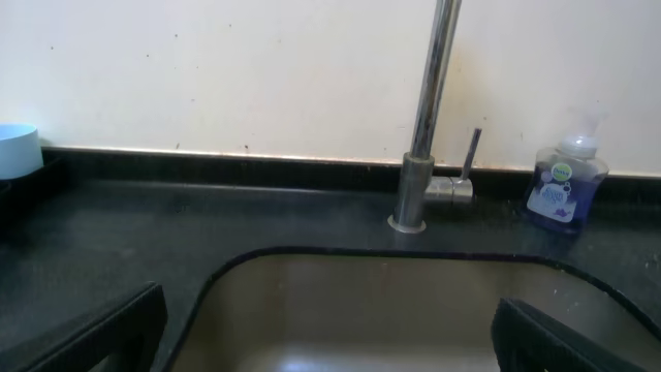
### In a mirror-image copy of this photo, is the soap bottle at x=563, y=186 to the left or right of the tap at x=434, y=103?
Left.

### To pass between the soap bottle at x=563, y=186 and the tap at x=434, y=103 without going around either, which side of the tap at x=434, y=103 should the fingers skim past, left or right?
Right.

